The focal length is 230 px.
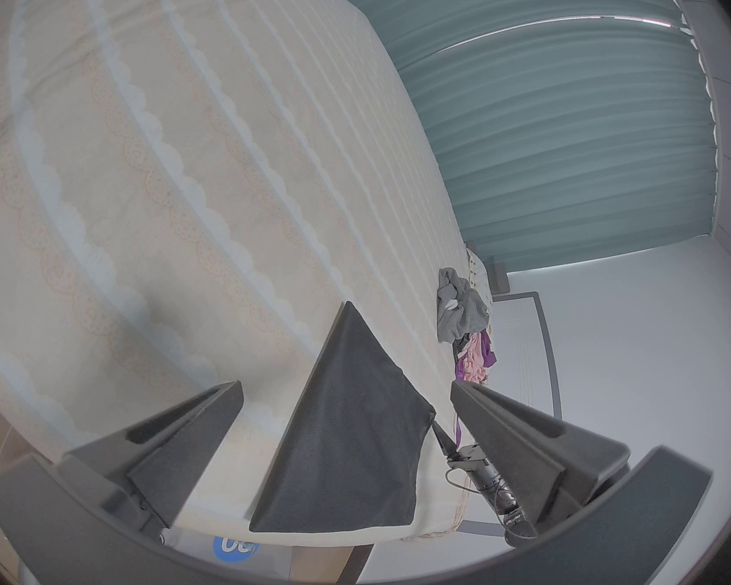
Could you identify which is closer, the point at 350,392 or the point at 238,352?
the point at 238,352

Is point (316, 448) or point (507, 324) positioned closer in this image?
point (316, 448)

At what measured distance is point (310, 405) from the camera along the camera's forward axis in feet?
0.588

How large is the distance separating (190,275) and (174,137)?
10.0 centimetres

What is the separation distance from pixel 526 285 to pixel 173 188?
6.619 feet

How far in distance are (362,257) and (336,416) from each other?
18.9 centimetres

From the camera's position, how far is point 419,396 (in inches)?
15.42

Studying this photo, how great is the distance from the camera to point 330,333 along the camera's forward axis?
8.88 inches

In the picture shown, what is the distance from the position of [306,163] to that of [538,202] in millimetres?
1720

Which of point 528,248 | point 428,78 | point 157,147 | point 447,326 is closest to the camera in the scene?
point 157,147

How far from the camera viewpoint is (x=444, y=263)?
75.6 cm

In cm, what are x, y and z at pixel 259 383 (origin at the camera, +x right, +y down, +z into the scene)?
(-7.7, 6.8, 15.2)

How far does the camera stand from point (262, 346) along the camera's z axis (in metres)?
0.159

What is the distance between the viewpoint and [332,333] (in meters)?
0.222

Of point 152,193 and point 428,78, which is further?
point 428,78

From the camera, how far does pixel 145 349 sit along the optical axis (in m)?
0.090

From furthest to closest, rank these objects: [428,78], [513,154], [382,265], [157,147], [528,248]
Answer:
[528,248]
[513,154]
[428,78]
[382,265]
[157,147]

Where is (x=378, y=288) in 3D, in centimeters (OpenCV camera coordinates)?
(1.8, -0.5, 32.2)

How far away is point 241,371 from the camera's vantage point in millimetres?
142

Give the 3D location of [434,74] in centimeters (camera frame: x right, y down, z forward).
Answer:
(43.3, -125.7, 96.1)

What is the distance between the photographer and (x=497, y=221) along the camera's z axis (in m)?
1.503

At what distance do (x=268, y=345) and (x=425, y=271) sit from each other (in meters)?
0.444

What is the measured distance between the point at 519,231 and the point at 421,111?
43.12 inches
